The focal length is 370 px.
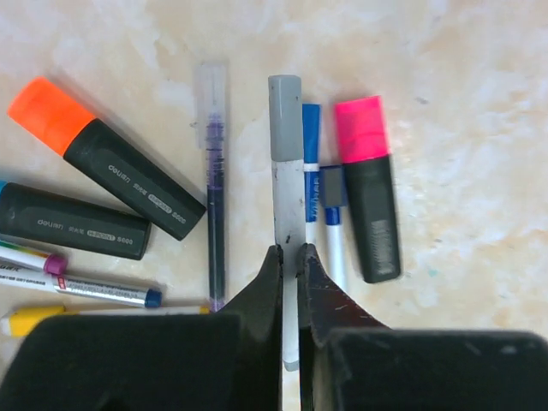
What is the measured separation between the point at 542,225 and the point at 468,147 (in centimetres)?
7.3

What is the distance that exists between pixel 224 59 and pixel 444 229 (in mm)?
163

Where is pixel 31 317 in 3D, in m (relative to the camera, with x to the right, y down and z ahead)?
(-0.134, 0.062, 0.210)

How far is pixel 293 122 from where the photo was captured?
0.420 feet

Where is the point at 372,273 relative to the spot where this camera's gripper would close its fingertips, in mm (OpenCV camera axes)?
(49, 20, 63)

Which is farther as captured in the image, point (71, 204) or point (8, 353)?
point (8, 353)

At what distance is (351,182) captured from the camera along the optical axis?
7.93 inches

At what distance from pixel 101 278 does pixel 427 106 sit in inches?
8.37

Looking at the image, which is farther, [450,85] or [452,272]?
[452,272]

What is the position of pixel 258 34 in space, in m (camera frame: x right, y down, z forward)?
(-0.008, -0.091, 0.198)

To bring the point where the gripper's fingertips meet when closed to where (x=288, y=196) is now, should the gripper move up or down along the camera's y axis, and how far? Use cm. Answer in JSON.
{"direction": "up", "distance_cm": 2.3}

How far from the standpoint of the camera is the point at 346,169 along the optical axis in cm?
20.1

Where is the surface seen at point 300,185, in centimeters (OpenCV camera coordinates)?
(1.0, -0.7, 13.4)

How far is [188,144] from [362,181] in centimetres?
9.8

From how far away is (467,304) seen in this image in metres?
0.231

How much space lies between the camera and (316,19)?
198 mm

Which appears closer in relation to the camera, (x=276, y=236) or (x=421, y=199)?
(x=276, y=236)

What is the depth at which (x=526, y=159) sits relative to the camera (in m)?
0.215

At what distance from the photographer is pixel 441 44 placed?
0.202 meters

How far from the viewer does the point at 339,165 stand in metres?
0.203

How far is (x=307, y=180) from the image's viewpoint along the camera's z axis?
0.655ft

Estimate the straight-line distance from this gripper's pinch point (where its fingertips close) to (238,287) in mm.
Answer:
85

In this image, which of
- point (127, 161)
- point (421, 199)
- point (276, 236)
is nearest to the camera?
point (276, 236)

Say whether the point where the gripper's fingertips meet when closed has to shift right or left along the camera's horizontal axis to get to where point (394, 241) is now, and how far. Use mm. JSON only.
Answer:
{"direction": "right", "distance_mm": 60}

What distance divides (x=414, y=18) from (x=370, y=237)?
124mm

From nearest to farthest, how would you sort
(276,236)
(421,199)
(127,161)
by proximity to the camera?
1. (276,236)
2. (127,161)
3. (421,199)

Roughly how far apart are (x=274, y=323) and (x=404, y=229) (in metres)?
0.164
